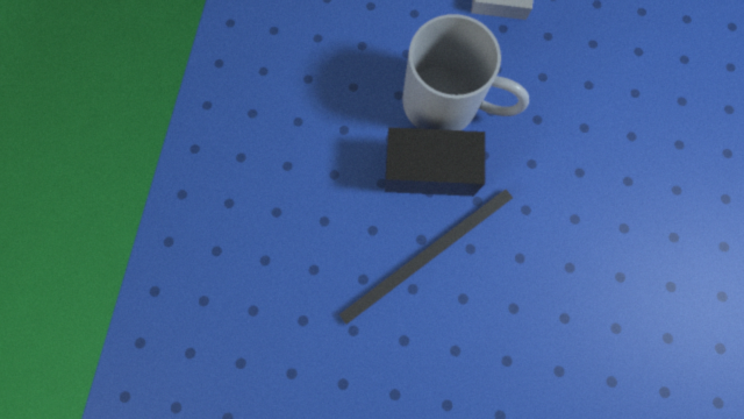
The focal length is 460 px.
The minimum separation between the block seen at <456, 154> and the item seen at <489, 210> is 14 millimetres.
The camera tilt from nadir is 12 deg.
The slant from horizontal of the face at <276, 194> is 0 deg.
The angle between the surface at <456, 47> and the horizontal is 90 deg.
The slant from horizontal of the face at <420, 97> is 90 deg.
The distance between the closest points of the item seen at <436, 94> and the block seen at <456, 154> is 13 millimetres.
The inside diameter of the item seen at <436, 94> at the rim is 77 millimetres.
